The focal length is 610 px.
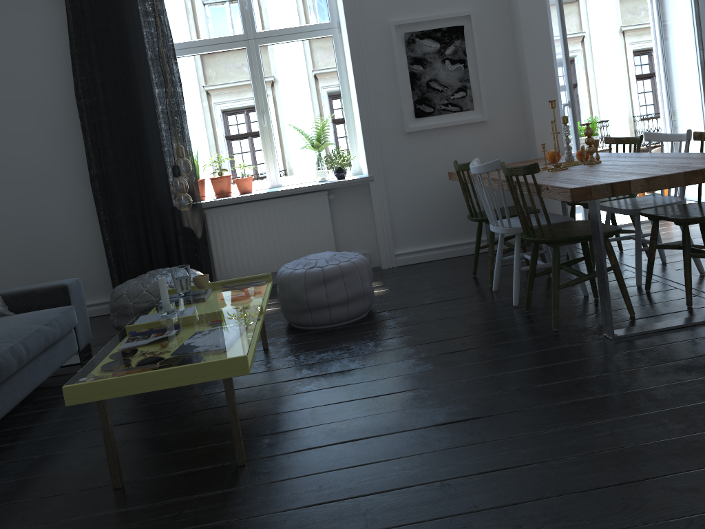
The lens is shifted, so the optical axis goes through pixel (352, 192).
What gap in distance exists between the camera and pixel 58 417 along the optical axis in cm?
280

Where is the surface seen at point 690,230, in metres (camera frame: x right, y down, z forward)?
(2.61, 0.29, 4.68)

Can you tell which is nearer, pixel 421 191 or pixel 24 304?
pixel 24 304

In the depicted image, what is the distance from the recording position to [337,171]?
5.03 metres

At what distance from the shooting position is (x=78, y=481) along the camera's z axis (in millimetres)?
2155

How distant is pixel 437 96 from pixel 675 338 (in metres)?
2.78

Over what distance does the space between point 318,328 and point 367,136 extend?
1.84 m

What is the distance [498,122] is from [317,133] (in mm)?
1555

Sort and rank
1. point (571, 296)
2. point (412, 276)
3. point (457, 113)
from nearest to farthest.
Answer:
point (571, 296) → point (412, 276) → point (457, 113)

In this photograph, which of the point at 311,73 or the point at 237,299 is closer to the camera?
the point at 311,73

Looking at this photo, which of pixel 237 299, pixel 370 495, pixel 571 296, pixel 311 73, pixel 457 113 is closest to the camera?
pixel 370 495

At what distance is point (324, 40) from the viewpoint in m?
5.31

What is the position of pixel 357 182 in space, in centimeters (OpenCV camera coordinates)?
(4, -8, 489)

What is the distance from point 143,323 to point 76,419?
6735 millimetres

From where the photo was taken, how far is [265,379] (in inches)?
113

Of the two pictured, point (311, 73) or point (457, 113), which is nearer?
point (457, 113)

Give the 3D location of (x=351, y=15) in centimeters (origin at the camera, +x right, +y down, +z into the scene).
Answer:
(-1, -140, 481)

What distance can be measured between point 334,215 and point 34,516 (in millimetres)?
3310

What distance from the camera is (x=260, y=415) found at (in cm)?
248

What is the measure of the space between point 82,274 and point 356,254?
2392 millimetres

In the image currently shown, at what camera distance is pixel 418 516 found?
1.66 meters

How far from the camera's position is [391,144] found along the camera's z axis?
4.92 meters

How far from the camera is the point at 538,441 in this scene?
1.96 metres
